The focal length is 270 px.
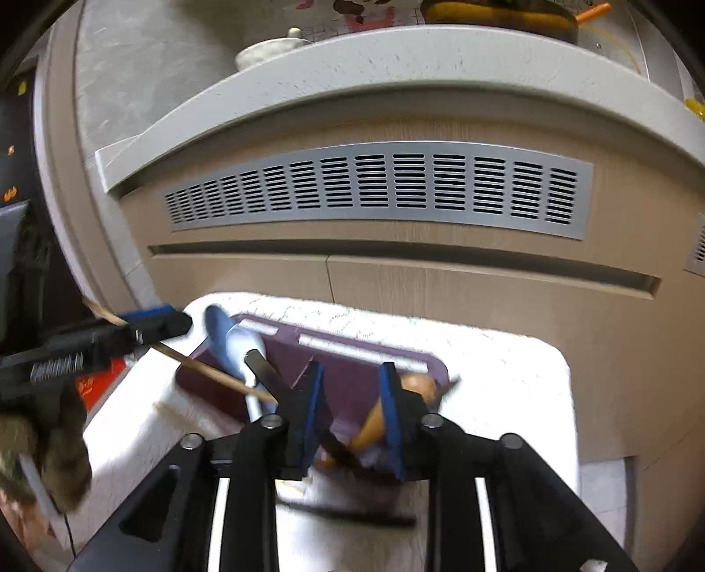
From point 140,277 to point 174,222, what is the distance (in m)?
0.248

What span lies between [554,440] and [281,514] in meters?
0.253

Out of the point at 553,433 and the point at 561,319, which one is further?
the point at 561,319

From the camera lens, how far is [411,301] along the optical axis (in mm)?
323

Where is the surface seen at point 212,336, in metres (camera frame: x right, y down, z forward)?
(-0.113, 0.031, 0.199)

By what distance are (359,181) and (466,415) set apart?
251 mm

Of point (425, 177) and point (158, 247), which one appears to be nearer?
point (425, 177)

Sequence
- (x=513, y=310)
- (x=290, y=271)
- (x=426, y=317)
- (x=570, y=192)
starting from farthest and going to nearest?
1. (x=290, y=271)
2. (x=426, y=317)
3. (x=513, y=310)
4. (x=570, y=192)

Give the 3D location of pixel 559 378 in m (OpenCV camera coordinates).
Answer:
(0.228, 0.087, 0.223)

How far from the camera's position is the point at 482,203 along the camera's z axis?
0.739 feet

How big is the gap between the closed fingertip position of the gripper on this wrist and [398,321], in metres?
0.204

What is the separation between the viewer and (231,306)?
1.335 ft

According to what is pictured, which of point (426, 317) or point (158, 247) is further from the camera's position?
point (158, 247)

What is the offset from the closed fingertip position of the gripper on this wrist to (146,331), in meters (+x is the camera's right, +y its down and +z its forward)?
(-0.128, -0.016, 0.004)

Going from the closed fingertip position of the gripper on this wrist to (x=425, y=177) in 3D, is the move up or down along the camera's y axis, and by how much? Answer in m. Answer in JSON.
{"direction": "up", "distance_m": 0.150}

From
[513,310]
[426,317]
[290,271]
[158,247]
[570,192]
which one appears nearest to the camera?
[570,192]

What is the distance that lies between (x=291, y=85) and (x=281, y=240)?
0.668 ft

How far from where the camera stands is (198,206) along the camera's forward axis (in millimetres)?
350

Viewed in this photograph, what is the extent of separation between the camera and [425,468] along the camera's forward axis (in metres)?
0.067

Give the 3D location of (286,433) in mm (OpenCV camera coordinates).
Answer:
(-21, 43, 78)

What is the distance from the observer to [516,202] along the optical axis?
0.210 m

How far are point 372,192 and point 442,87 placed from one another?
0.129m

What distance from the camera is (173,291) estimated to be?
20.81 inches

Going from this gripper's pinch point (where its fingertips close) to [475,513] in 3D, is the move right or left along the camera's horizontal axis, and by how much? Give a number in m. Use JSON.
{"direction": "right", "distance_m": 0.027}

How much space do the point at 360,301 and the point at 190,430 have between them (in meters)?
0.264

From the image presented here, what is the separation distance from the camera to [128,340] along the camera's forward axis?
0.402 feet

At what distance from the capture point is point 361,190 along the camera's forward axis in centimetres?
26.2
